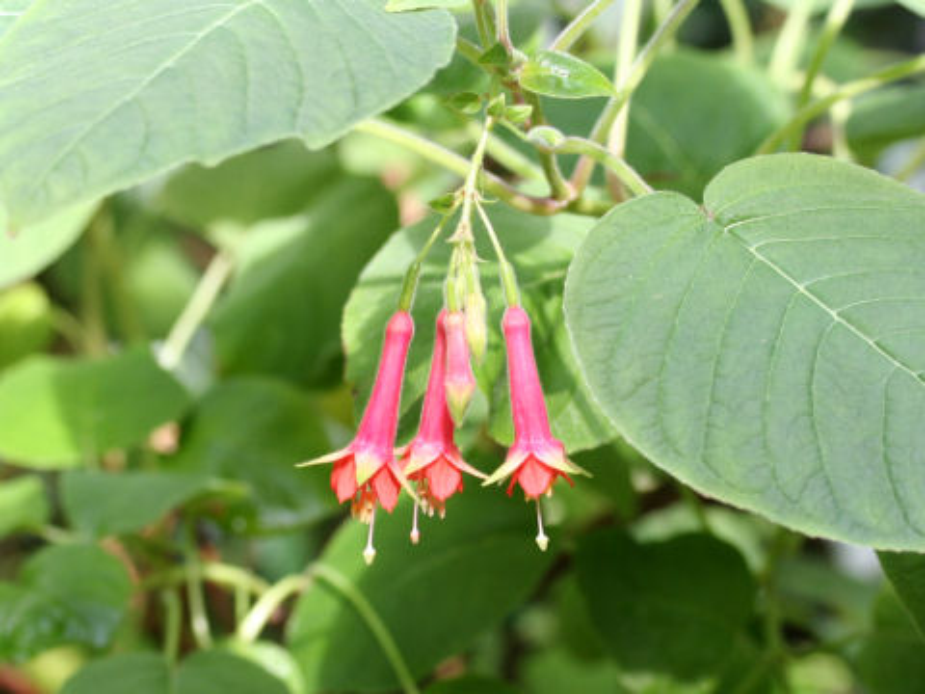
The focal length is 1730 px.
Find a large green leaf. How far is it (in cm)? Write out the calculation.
Pixel: (542, 299)
Endpoints: (361, 278), (569, 346)
Span in the image = sqrt((569 - 361)^2 + (346 - 278)^2) = 219 px
Physical span: about 6.1 cm
Distance = focal length * physical span / span in the image = 1730 * 6.1 / 219 = 48.2 cm
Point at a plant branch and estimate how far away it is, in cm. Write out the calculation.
Pixel: (461, 166)
Endpoints: (363, 122), (586, 213)
Span in the image = sqrt((586 - 363)^2 + (213 - 122)^2) = 241 px
Physical span: about 6.9 cm
Distance = focal length * physical span / span in the image = 1730 * 6.9 / 241 = 49.5 cm
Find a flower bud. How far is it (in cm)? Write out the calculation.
Pixel: (457, 367)
Endpoints: (455, 311), (461, 423)
Span in the image = sqrt((461 - 455)^2 + (423 - 311)^2) = 112 px
Physical span: about 2.7 cm
Distance = focal length * physical span / span in the image = 1730 * 2.7 / 112 = 41.7 cm
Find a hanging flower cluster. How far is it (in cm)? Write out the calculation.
Pixel: (449, 396)
Endpoints: (415, 542), (484, 141)
Span in the image = sqrt((484 - 415)^2 + (542 - 141)^2) = 407 px
Physical span: about 10.1 cm
Distance = focal length * physical span / span in the image = 1730 * 10.1 / 407 = 42.9 cm
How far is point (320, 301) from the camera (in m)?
0.70
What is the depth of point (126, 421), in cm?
66.7
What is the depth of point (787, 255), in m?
0.41
